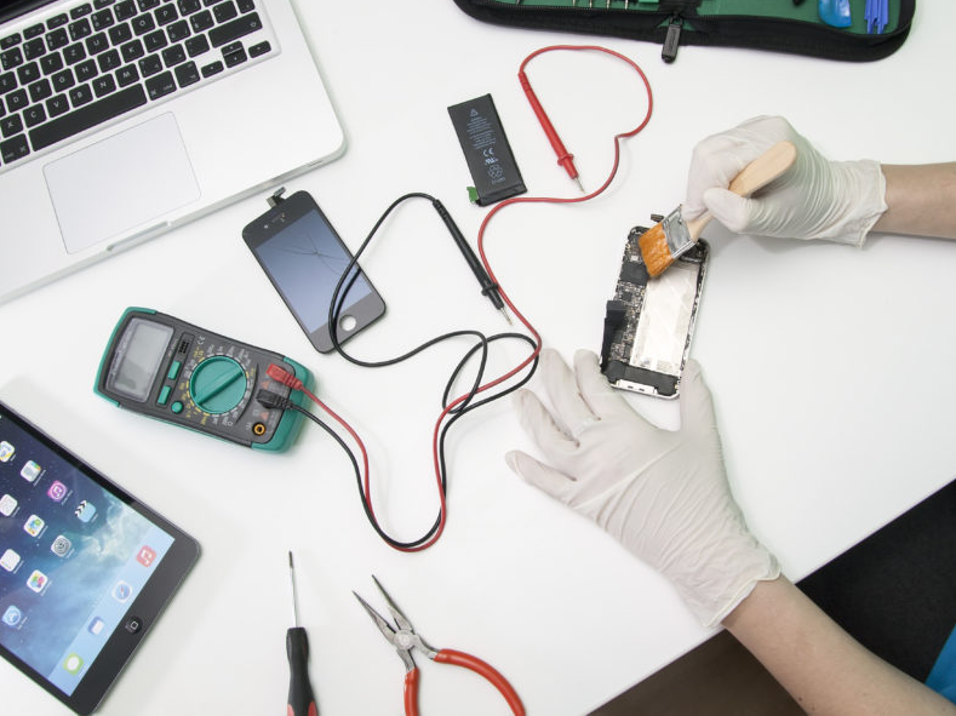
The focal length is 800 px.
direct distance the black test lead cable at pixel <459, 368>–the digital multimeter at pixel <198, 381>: 7 in
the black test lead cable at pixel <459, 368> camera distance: 23 in
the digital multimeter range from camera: 23 in
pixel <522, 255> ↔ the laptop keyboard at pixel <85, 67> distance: 14 in
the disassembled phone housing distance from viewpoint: 23 in
